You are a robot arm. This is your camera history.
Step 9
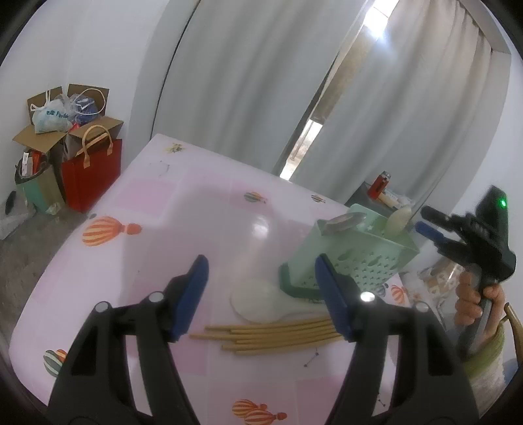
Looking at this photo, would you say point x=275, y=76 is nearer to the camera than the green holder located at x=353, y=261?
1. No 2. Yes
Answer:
1.
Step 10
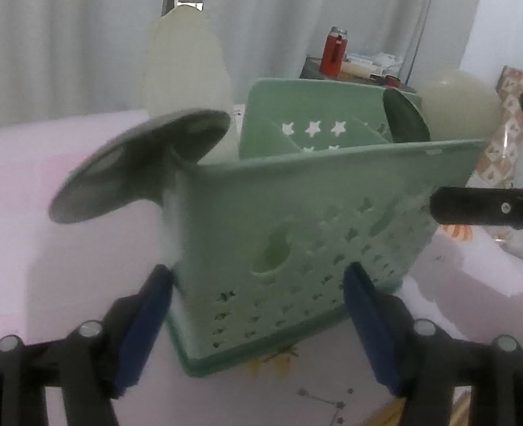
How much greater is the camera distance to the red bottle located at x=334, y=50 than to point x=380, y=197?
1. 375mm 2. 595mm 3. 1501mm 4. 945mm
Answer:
4.
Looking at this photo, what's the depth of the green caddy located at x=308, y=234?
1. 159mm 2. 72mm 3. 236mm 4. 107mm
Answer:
4.
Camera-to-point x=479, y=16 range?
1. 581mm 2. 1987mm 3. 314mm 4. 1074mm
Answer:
4.
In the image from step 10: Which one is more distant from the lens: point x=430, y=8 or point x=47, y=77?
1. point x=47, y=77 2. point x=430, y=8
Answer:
2.
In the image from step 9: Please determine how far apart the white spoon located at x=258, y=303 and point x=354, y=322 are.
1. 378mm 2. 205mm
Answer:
2.
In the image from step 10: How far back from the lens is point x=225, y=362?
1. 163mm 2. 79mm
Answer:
1.
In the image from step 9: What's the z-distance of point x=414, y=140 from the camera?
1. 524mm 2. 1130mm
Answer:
2.
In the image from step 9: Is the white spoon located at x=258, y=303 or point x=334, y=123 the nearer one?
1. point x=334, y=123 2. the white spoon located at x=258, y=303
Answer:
2.
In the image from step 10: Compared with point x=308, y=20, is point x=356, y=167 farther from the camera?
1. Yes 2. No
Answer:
2.
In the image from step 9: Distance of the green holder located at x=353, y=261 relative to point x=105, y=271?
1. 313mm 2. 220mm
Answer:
1.
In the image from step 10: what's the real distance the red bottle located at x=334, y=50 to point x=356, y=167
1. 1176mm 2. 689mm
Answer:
1.
